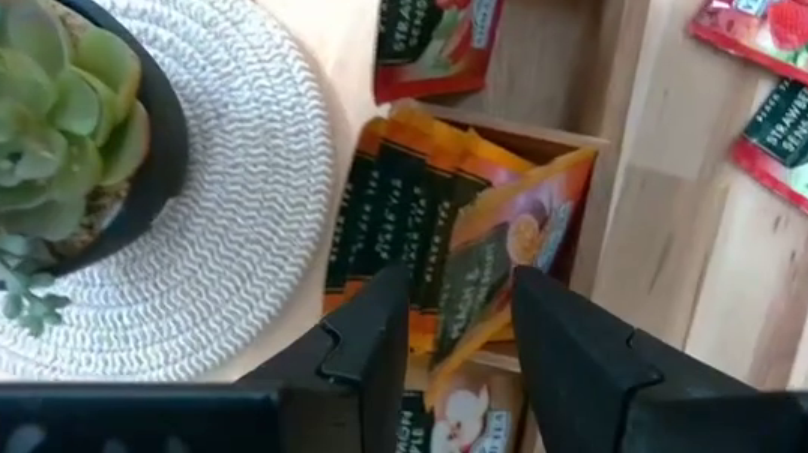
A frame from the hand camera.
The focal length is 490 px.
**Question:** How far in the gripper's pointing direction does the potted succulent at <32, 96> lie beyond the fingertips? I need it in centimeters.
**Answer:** Approx. 3.8 centimetres

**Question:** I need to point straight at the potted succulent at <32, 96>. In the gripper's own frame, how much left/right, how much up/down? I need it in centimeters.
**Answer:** 11.9 centimetres left / 3.8 centimetres up

